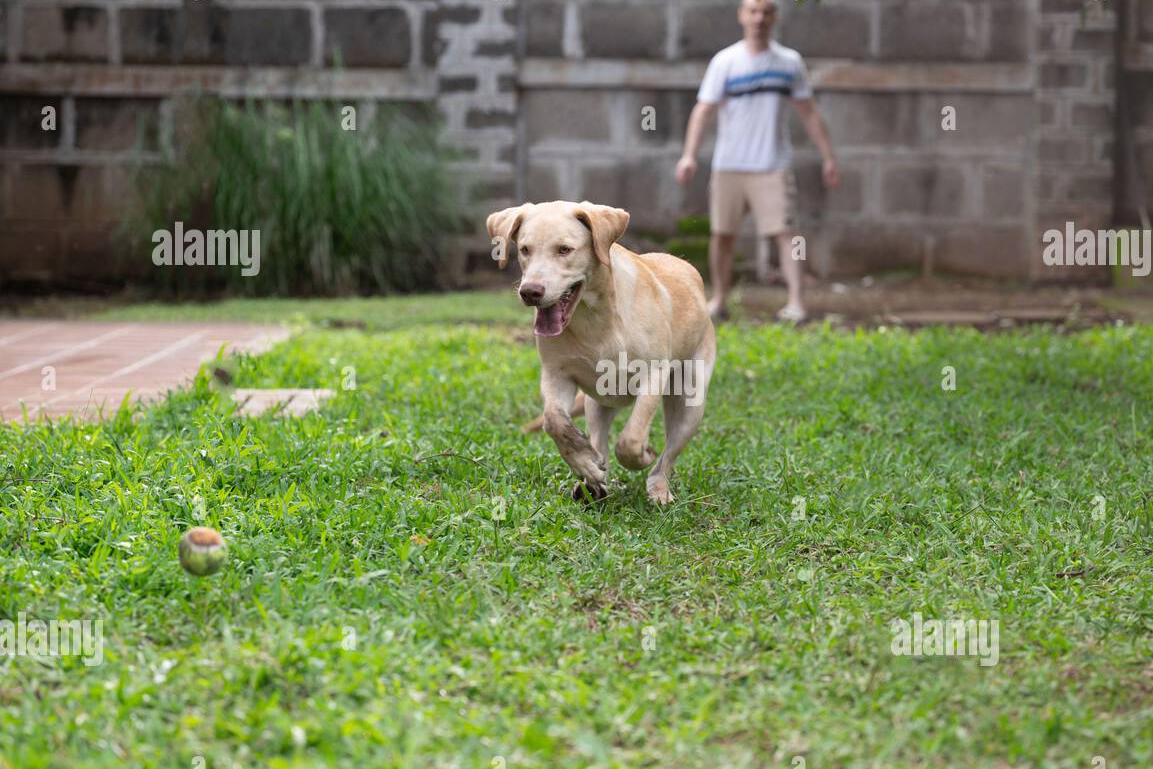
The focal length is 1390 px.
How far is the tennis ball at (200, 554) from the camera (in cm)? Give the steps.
Edges: (200, 526), (200, 576)
Actual span ≈ 12.7 cm
Span in pixels = 576 - 526 = 50 px
Depth = focal length * actual span / span in pixels = 1390 * 12.7 / 50 = 353.1 cm
